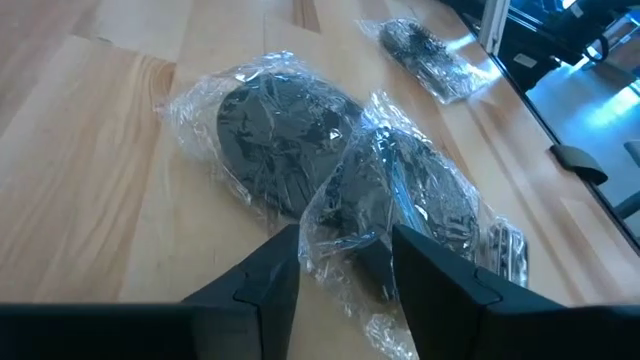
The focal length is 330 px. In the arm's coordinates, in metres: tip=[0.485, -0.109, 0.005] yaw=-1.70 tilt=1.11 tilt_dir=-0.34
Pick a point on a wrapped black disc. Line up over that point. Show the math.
Wrapped black disc: pixel (405, 200)
Spot straight below the gripper: (344, 248)
Gap right in the image ≈ 0.021 m
Gap up in the image ≈ 0.019 m
Image right, in the arm's axes = (cos(yaw), sin(yaw)) = (cos(-1.70), sin(-1.70)) = (-0.129, -0.992)
Image up, in the arm's axes = (-sin(yaw), cos(yaw)) = (0.992, -0.129)
Move = gap right × image right + gap up × image up = 0.021 × (-0.129, -0.992) + 0.019 × (0.992, -0.129) = (0.016, -0.023) m
Goal = tip + move = (0.485, -0.109) + (0.016, -0.023) = (0.501, -0.132) m
Distance to move = √(0.016² + (-0.023)²) = 0.028 m
Lined up before moving (within 0.02 m)? 0.028 ≥ 0.02, so no
